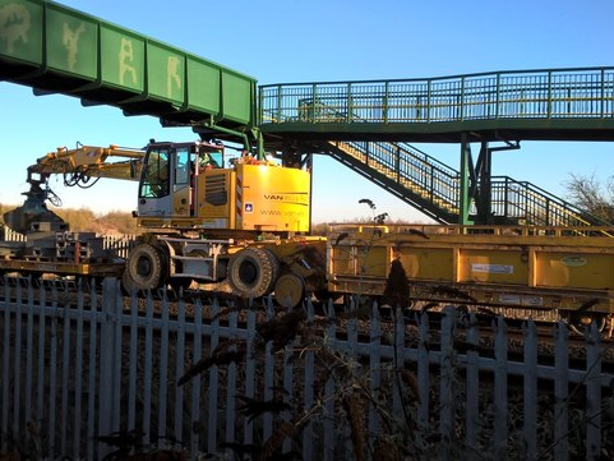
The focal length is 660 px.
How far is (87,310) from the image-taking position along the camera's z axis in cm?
578

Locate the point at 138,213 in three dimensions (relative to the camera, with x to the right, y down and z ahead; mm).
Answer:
(-4151, -410, 16481)

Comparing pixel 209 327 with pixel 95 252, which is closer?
pixel 209 327

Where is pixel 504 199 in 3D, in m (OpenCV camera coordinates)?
(6.58, -1.02, 21.77)

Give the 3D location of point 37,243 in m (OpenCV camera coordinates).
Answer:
(-7.91, 0.37, 19.75)

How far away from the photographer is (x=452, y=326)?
11.8 ft

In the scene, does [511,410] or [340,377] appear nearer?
[340,377]

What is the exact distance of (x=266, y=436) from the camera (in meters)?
4.53

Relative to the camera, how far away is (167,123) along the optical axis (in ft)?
76.5

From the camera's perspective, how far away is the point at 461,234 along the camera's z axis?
1139 cm

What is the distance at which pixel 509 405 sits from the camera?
16.4ft

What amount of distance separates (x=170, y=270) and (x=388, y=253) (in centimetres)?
618

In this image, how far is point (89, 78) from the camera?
59.2ft

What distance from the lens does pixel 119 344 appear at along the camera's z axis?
555cm

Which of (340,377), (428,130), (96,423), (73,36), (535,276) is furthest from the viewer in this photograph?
(428,130)

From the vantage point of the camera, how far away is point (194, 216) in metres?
15.5

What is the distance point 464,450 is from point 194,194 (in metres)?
13.2

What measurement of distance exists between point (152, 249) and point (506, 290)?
864cm

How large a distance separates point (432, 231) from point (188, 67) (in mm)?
12572

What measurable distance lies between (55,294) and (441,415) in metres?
3.57

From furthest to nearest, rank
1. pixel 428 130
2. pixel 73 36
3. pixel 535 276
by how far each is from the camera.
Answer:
pixel 428 130
pixel 73 36
pixel 535 276

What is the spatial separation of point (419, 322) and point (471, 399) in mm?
541

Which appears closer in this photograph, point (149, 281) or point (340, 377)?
point (340, 377)
